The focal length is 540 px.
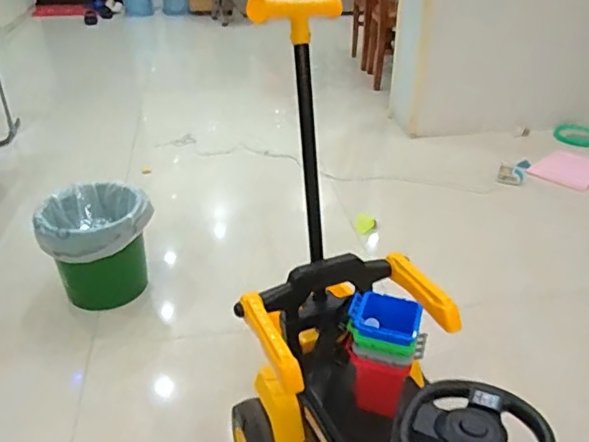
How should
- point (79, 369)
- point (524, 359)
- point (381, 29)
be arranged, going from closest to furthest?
point (79, 369)
point (524, 359)
point (381, 29)

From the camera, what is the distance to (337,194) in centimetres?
213.2

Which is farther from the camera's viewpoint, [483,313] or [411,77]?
[411,77]

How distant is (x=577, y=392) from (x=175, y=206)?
5.916ft

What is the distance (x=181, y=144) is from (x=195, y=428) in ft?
5.13

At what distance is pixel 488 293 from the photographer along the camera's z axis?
1.52 meters

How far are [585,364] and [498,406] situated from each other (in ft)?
2.56

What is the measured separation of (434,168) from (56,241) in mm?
1707

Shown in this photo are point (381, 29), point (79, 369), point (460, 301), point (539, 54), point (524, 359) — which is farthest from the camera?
point (381, 29)

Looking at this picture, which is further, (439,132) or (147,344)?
(439,132)

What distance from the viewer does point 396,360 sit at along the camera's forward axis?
766mm

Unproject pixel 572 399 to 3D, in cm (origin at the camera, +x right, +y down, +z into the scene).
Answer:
(65.5, 42.1, 126.9)

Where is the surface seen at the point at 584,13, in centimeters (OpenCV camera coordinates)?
(119.2, -85.5, 221.2)

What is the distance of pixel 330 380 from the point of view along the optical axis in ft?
2.90

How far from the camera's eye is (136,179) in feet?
6.97

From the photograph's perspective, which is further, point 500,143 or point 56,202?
point 500,143

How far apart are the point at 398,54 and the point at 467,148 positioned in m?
0.53

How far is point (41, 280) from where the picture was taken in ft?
4.91

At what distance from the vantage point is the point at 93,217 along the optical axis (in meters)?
1.49

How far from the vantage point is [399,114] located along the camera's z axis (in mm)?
2444

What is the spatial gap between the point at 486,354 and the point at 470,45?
137.6cm

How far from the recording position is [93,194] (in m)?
1.48

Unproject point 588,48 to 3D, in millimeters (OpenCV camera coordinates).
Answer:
(1238, -727, 2264)
